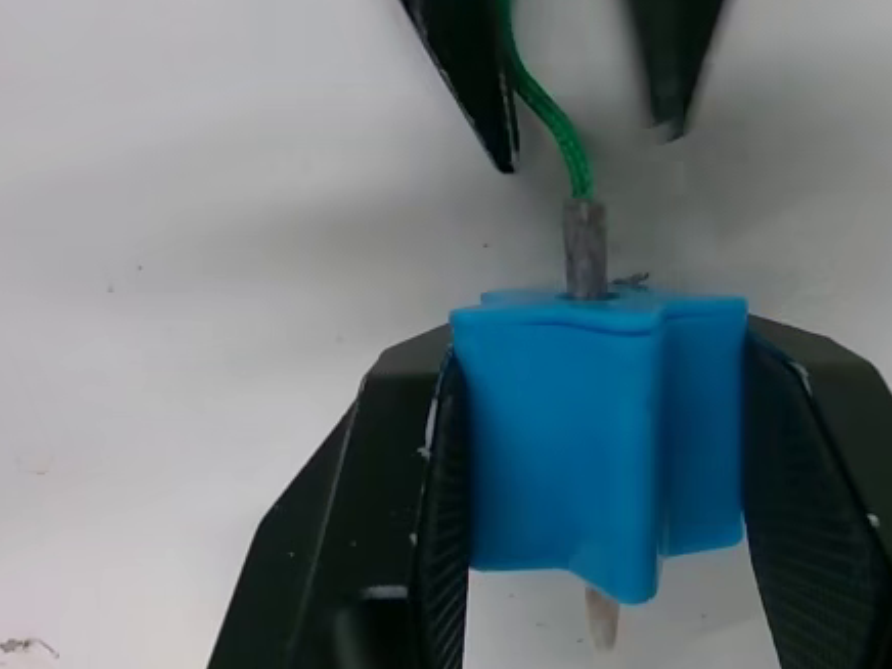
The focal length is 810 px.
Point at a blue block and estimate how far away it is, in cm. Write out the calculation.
Location: (604, 404)
Endpoints: (599, 303), (599, 588)
Size in the image = 588 - 303 = 285 px
True size ≈ 2.9 cm
Depth = focal length * true size / size in the image = 810 * 2.9 / 285 = 8.2 cm
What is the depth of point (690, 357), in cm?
8.4
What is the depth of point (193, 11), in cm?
10.9
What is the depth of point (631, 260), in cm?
10.9
